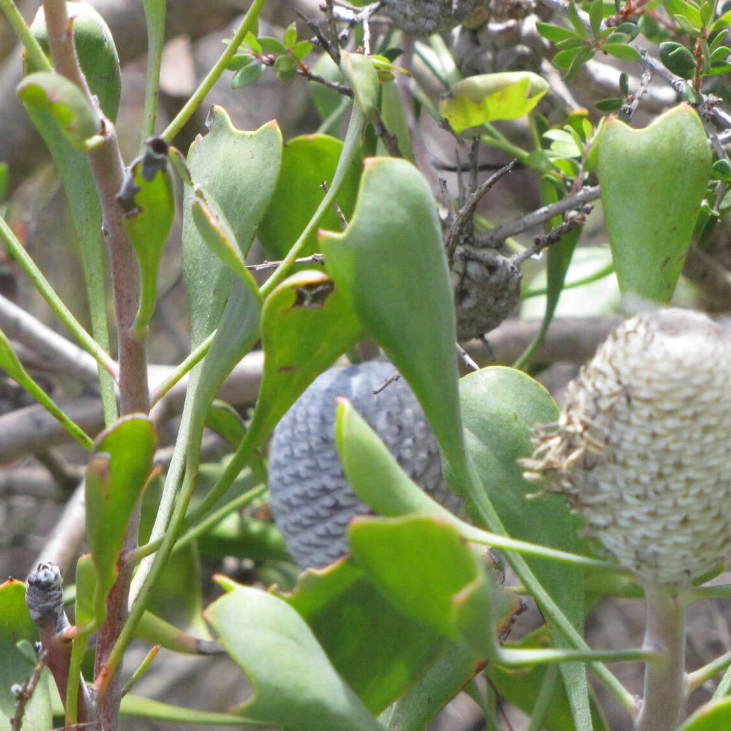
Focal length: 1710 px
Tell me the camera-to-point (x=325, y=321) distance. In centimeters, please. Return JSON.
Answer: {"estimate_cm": 20.2}
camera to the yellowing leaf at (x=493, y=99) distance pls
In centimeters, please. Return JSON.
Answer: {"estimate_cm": 23.5}
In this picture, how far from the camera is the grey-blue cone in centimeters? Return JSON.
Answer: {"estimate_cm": 24.2}
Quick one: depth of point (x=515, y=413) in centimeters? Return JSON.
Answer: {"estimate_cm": 22.0}
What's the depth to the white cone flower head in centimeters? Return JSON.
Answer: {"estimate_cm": 19.1}
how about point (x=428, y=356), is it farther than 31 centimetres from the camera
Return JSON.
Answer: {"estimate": false}
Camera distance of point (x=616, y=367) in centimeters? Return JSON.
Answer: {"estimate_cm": 19.1}
